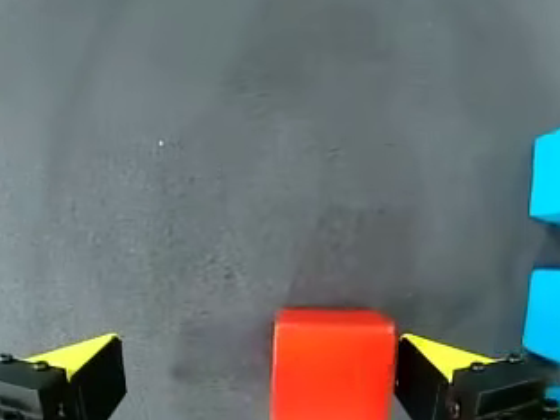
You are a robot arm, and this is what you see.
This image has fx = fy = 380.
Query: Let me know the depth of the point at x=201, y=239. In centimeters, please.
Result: 12 cm.
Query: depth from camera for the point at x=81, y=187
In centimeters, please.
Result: 12 cm.
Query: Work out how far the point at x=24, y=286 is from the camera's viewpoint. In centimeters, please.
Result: 12 cm.
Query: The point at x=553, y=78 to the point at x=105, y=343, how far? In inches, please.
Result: 7 in.
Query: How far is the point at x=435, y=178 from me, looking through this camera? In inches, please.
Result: 5 in.
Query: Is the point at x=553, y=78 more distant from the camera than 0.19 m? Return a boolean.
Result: False
